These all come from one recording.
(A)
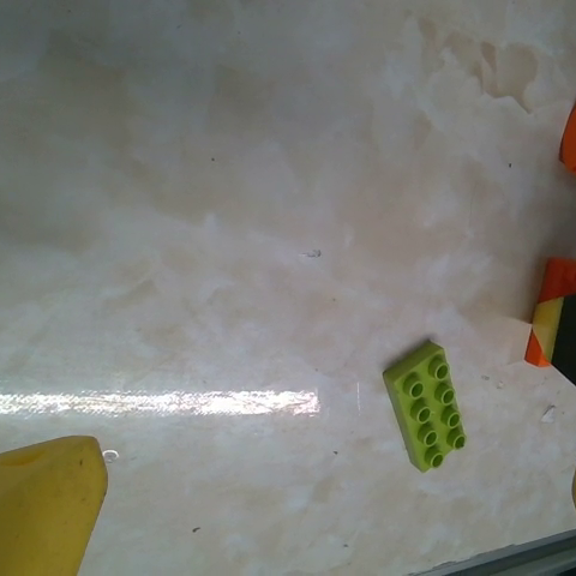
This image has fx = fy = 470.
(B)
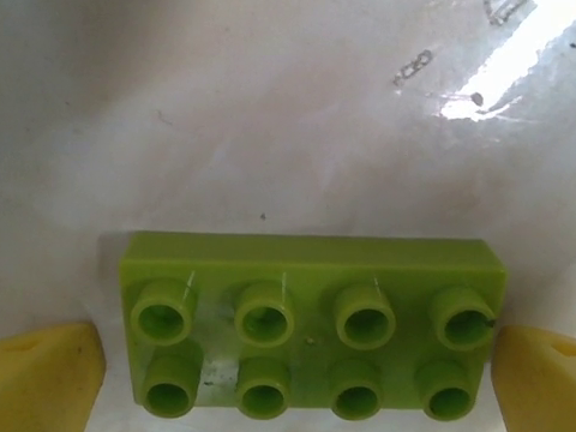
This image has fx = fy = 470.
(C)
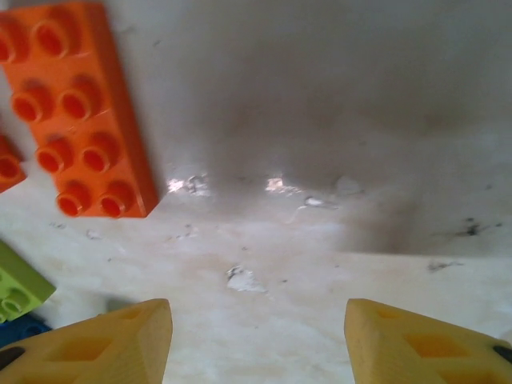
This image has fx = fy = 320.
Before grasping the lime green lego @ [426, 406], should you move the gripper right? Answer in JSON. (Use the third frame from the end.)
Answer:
{"answer": true}
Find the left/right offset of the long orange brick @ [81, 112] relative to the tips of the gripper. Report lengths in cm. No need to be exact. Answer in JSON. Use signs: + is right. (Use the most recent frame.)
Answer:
{"right_cm": -5}
